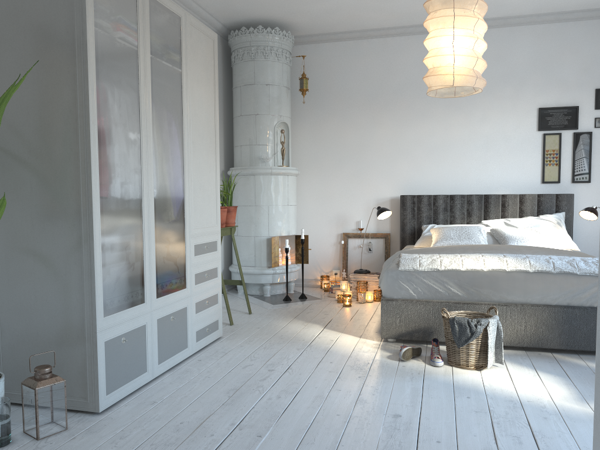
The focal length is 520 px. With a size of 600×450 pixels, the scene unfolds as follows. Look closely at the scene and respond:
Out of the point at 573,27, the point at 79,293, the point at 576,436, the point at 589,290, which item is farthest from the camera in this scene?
the point at 573,27

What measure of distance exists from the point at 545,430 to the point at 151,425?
1.73 metres

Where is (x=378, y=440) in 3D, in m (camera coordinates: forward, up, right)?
(2.17, -0.86, 0.33)

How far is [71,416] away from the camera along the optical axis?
7.96 feet

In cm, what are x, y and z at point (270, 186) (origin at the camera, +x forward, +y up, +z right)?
(531, 49, -30)

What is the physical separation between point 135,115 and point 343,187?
111 inches

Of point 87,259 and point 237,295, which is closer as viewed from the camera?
point 87,259

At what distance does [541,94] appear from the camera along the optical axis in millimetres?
5256

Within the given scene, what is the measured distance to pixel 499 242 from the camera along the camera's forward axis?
4.76 meters

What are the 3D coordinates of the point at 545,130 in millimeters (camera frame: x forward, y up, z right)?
(5249, 1053, 2484)

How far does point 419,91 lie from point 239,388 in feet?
13.1

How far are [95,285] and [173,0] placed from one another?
10.3ft

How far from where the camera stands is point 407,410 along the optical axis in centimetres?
248

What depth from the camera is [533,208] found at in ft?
17.0

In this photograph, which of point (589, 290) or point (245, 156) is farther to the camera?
point (245, 156)

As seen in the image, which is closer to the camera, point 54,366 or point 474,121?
point 54,366

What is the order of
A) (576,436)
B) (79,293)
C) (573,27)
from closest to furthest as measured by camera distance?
(576,436) → (79,293) → (573,27)

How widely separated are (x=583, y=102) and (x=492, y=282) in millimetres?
2859

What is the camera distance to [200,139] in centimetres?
345

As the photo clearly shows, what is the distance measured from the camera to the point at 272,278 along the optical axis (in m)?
5.36

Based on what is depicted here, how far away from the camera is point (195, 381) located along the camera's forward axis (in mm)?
2897

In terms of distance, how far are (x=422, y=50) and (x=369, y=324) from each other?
3097 millimetres

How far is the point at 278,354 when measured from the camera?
3371 millimetres
